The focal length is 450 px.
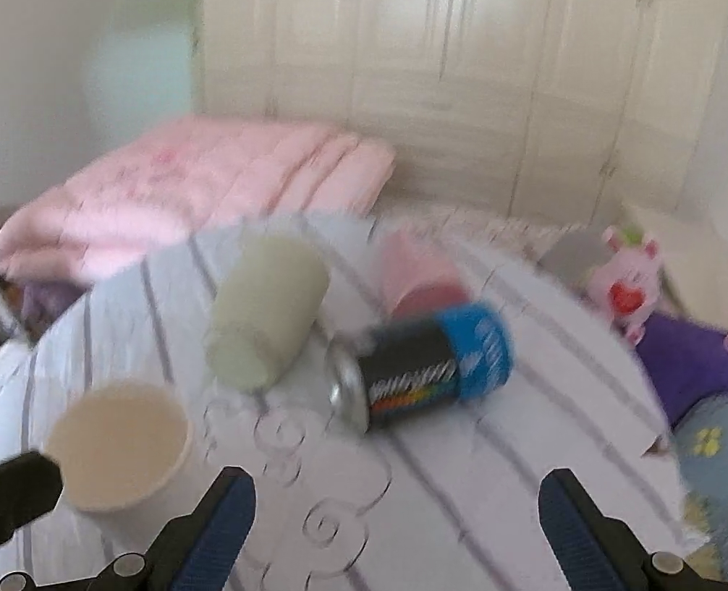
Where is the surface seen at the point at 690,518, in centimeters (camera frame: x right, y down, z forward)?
(52.3, 33.8, 50.4)

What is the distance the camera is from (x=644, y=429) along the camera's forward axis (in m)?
0.278

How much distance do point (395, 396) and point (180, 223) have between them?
2.605 ft

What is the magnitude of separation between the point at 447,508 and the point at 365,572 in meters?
0.062

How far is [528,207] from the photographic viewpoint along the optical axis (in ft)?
6.320

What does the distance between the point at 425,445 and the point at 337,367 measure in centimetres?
7.6

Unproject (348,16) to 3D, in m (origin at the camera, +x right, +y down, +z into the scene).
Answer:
(-0.088, -1.231, 1.681)

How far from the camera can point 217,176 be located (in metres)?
1.113

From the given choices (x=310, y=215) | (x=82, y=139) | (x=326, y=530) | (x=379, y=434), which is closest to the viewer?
(x=326, y=530)

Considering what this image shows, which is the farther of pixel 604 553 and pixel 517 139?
pixel 517 139

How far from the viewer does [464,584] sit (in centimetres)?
19.0

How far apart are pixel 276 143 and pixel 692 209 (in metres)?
1.665

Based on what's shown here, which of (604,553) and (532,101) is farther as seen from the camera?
(532,101)

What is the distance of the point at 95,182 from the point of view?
1090 millimetres

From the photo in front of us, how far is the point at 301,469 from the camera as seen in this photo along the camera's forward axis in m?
0.252

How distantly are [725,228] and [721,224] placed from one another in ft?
0.138

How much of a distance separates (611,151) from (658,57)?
51.0cm

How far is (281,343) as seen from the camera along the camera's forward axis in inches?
11.43

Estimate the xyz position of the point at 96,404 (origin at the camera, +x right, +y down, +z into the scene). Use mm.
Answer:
(-126, 46, 178)

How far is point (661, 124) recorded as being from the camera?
60.16 inches

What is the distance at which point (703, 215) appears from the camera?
4.637ft

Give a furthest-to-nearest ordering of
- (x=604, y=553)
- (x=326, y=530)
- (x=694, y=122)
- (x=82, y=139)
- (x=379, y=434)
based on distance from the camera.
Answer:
1. (x=82, y=139)
2. (x=694, y=122)
3. (x=379, y=434)
4. (x=326, y=530)
5. (x=604, y=553)
